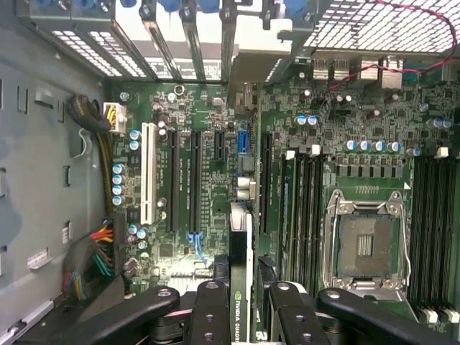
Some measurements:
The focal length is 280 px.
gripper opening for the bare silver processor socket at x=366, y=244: 7.7 centimetres
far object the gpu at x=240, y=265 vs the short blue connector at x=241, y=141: the short blue connector
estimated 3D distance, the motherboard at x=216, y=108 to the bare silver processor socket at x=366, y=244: 18.5 centimetres
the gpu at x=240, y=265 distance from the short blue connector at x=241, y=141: 13.8 centimetres
